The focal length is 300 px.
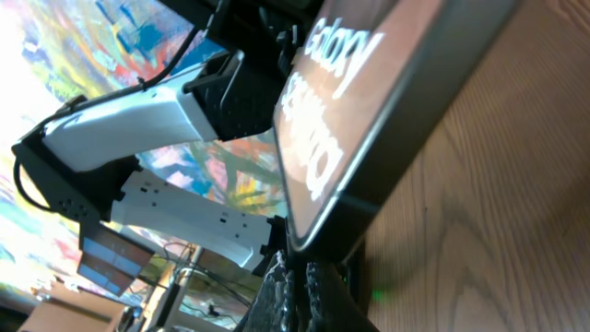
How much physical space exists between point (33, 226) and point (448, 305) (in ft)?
8.971

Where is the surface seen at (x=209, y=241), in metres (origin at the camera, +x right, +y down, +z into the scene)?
(-0.106, 0.099, 0.385)

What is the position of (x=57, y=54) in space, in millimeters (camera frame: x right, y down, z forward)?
(-754, -352, 950)

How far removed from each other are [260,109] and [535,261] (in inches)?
11.54

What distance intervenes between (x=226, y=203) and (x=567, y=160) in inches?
49.82

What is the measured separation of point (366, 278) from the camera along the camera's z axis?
1.512 feet

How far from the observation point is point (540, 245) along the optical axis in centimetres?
28.4

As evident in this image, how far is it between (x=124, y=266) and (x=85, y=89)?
110.4 centimetres

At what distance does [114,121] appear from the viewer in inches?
10.66

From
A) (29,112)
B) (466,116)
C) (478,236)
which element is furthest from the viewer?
(29,112)

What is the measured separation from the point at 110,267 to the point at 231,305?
909 mm

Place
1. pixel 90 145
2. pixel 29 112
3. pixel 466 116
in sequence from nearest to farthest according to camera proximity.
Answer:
pixel 90 145, pixel 466 116, pixel 29 112

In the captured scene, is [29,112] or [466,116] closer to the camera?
[466,116]

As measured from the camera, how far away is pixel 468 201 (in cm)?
37.7

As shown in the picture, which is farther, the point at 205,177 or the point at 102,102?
the point at 205,177

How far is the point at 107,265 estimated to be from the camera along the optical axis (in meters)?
1.861

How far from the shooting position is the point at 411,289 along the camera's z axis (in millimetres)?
383

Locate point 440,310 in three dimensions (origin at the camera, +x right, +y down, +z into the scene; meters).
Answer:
(0.168, 0.165, 0.336)

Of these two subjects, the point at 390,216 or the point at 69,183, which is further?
the point at 390,216

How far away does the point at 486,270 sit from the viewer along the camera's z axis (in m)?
0.316

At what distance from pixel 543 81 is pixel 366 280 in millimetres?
358

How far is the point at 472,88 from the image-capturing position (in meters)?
0.475

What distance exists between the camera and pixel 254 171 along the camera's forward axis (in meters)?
1.232
